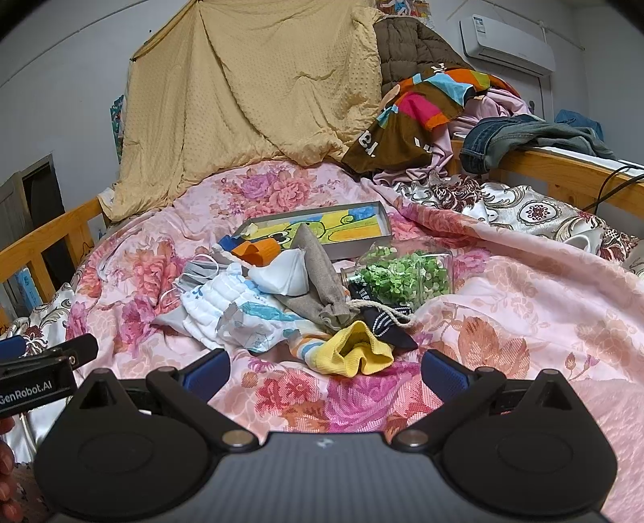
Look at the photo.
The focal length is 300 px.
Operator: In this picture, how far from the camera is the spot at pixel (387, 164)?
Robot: 806 millimeters
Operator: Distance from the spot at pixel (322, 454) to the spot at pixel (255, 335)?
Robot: 266 millimeters
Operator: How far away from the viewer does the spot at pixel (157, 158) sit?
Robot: 1048 millimeters
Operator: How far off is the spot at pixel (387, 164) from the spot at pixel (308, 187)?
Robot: 270 millimeters
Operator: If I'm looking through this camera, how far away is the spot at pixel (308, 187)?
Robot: 938 millimeters
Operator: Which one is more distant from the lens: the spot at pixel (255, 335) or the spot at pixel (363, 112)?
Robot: the spot at pixel (363, 112)
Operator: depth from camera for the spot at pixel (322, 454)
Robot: 51 millimeters
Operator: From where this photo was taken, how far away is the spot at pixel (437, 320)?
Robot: 337 millimeters
